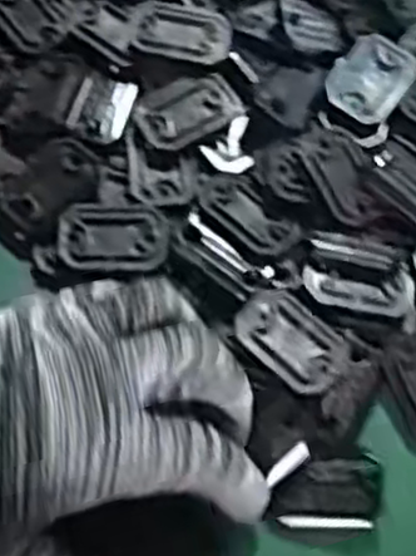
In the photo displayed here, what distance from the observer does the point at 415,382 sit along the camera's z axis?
35.0cm

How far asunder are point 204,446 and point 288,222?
108 millimetres

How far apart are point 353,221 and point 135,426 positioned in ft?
0.43

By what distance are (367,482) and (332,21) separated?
0.641 feet

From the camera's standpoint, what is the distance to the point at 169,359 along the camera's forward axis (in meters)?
0.30

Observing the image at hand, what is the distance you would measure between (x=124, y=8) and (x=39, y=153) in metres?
0.08

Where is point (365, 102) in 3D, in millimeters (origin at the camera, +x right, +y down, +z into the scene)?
(66, -74, 377)

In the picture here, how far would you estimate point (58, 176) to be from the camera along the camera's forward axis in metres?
0.37

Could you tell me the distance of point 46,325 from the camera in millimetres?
308

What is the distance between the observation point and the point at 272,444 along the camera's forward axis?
0.33 m

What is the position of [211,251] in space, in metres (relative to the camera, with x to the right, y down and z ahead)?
(0.001, -0.011, 0.361)

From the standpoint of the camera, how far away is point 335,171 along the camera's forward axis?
367mm

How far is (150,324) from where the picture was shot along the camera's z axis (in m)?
0.30

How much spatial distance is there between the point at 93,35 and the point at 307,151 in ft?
0.36

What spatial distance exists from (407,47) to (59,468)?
235 mm

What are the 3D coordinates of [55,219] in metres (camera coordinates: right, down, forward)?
(-0.060, -0.024, 0.365)

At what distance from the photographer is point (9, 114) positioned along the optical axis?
1.273 feet

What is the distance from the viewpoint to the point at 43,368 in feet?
0.96
